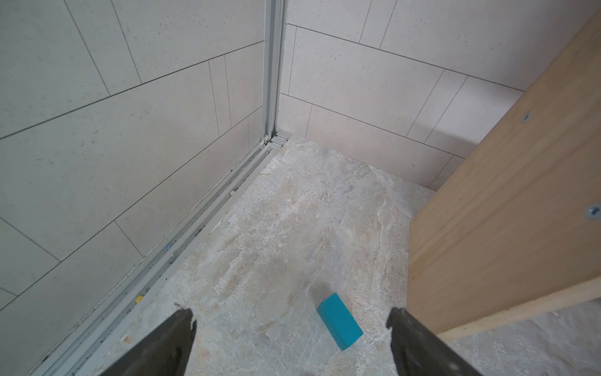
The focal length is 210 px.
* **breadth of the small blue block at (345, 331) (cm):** 3.1
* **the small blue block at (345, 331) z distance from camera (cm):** 23.1
